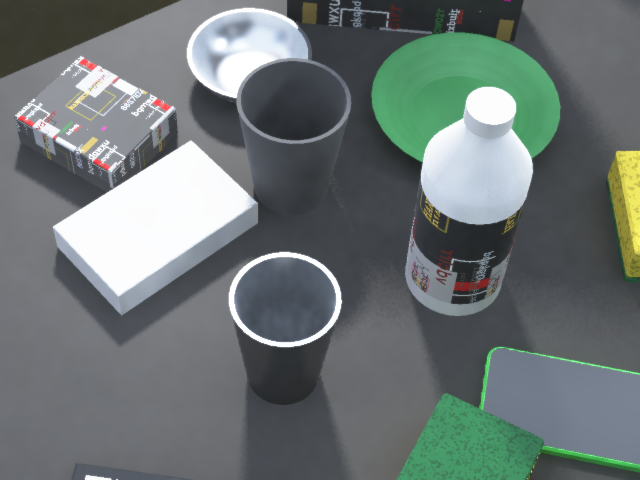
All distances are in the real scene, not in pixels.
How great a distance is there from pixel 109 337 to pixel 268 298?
121mm

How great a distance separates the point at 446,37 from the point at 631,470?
1.254 feet

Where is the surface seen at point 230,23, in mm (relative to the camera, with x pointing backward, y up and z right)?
(-1001, 174, -72)

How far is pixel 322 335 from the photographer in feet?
2.47

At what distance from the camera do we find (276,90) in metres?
0.90

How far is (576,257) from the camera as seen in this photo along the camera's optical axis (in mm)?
905

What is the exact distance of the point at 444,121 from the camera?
0.97 m

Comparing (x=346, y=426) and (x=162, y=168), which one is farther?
(x=162, y=168)

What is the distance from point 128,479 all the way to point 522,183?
306mm

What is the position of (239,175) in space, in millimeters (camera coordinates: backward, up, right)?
(-938, 48, -60)

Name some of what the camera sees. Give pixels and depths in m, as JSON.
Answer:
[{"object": "cup", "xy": [284, 314], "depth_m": 0.826}]

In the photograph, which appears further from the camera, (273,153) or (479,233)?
(273,153)

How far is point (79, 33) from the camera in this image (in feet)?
4.35

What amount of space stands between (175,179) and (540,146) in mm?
274

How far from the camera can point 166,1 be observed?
1371 millimetres

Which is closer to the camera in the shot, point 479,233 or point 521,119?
point 479,233

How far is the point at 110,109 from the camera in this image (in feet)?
3.05

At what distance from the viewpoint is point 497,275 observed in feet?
2.78
